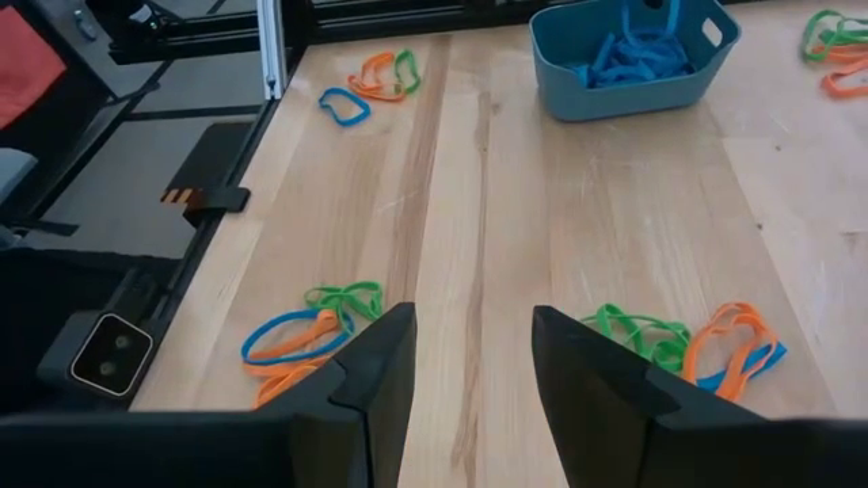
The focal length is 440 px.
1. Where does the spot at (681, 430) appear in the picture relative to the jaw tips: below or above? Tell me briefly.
The spot at (681, 430) appears below the jaw tips in the picture.
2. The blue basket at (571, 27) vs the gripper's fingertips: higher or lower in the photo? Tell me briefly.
The blue basket at (571, 27) is higher in the photo.
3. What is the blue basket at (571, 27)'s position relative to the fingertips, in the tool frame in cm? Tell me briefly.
Estimate: 11.5 centimetres right, 10.3 centimetres up and 35.6 centimetres forward.
